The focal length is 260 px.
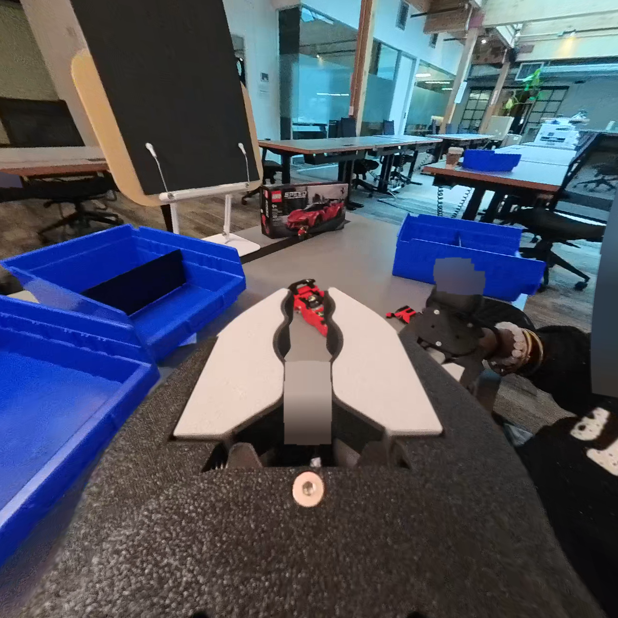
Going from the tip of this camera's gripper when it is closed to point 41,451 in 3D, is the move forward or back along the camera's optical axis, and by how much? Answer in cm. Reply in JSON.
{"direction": "forward", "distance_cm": 12.4}

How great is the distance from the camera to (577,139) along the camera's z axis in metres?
4.38

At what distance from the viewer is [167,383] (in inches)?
3.03

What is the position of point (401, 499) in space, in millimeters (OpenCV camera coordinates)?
(17, 35, 48)

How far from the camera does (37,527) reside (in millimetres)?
226

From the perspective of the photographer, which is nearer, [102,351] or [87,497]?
[87,497]

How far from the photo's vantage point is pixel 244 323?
101 mm

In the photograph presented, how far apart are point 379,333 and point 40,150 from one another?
7.757ft

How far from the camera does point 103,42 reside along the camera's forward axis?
1.369 ft

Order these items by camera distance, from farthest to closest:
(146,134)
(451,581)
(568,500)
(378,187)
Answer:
(378,187) → (146,134) → (568,500) → (451,581)

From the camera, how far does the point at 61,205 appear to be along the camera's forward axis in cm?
276.3

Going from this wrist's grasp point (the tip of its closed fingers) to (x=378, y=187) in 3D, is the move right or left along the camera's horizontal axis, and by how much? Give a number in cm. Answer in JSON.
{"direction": "right", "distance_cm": 114.0}

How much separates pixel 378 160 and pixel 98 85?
14.915ft

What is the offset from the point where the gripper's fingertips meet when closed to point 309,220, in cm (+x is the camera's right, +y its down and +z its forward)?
(0.1, -26.8, 66.3)

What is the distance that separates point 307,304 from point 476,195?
180.5 cm

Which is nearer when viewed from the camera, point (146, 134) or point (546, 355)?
point (546, 355)

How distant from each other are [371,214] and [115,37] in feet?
10.57

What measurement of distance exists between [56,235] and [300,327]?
2.97 m

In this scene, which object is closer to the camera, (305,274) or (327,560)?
(327,560)

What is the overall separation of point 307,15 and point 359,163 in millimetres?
3030

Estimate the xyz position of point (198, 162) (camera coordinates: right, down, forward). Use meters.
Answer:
(-0.237, -0.315, 0.558)

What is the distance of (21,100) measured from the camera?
6.464ft

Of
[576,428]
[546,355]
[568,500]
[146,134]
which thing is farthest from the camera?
[146,134]

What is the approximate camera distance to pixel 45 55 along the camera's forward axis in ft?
11.62

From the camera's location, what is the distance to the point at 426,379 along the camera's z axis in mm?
77

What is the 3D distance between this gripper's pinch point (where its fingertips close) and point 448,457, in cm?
10.1

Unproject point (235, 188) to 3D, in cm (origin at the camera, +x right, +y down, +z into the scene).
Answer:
(-17.4, -28.6, 61.5)
